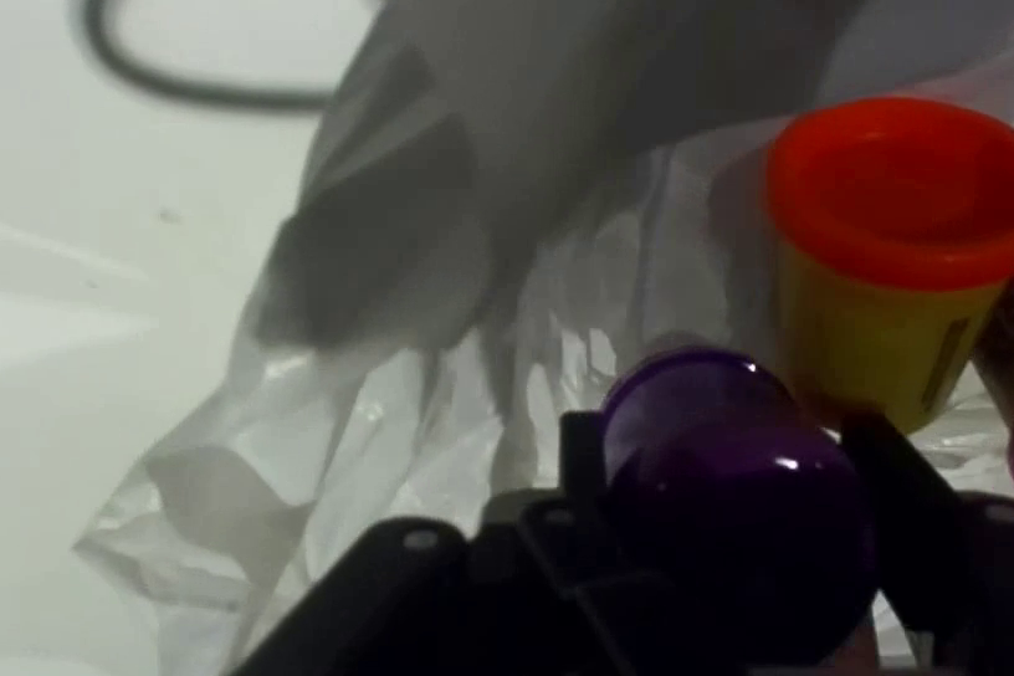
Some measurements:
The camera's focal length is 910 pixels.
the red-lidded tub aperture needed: 4.1cm
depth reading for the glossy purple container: 13.9cm
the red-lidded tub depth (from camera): 14.5cm
